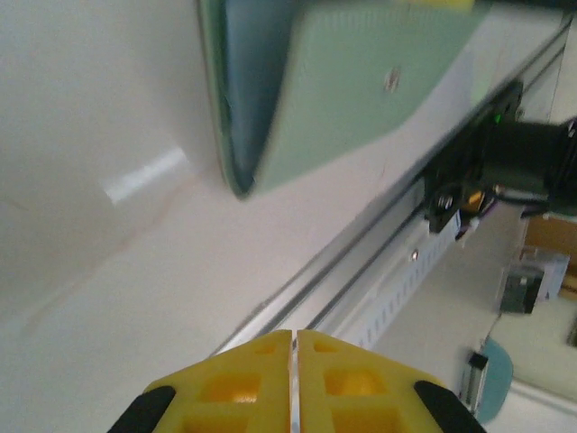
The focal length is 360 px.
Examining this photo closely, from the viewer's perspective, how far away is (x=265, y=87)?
0.450ft

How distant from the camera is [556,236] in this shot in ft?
2.25

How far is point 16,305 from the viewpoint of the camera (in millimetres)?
98

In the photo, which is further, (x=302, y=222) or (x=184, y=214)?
(x=302, y=222)

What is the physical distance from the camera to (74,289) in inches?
4.26

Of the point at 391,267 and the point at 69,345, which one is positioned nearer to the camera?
the point at 69,345

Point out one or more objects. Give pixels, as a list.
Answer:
- card holder (361, 81)

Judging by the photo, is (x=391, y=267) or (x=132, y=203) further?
(x=391, y=267)

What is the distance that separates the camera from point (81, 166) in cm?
10.0

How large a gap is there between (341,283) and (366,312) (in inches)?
2.19

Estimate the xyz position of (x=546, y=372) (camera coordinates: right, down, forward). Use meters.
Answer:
(1.435, 0.868, 1.952)

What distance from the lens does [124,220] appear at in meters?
0.11

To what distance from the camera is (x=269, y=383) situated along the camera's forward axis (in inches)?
2.55

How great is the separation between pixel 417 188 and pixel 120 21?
22.8 cm

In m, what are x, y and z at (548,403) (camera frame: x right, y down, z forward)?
(1.418, 1.025, 1.919)

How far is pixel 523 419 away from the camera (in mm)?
1935

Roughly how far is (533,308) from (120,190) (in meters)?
0.77

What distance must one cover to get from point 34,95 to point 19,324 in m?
0.06
